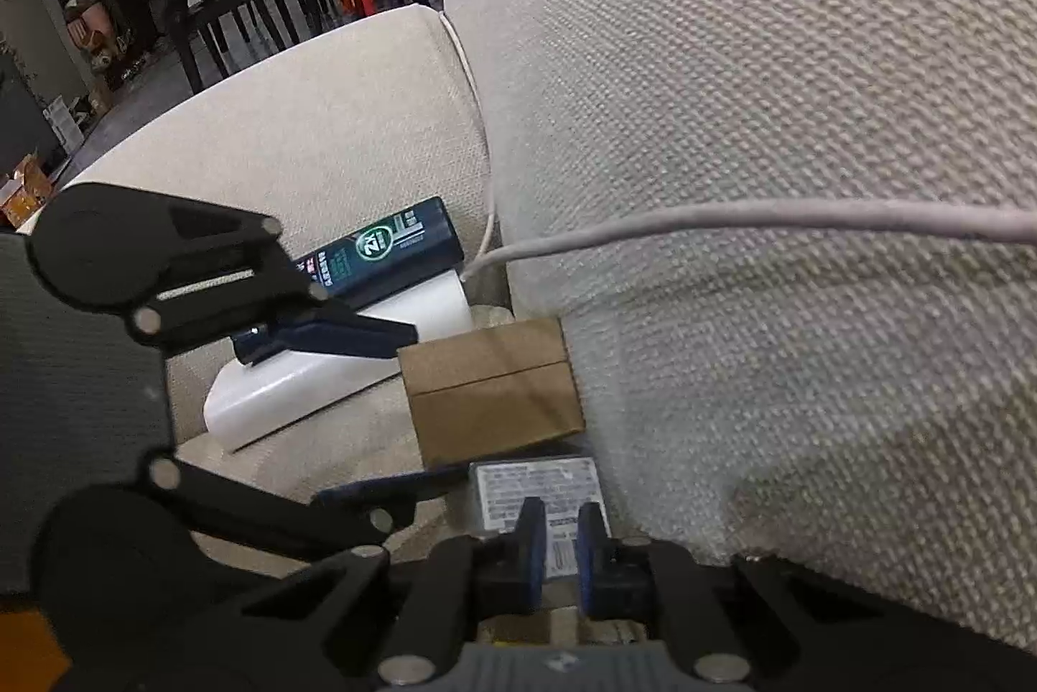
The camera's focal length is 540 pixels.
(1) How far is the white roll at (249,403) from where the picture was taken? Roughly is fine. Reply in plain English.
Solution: It's about 25 cm away.
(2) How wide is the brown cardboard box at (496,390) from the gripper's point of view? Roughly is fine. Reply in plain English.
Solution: Maybe 6 cm.
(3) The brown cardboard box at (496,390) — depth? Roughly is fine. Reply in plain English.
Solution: It's about 19 cm away.
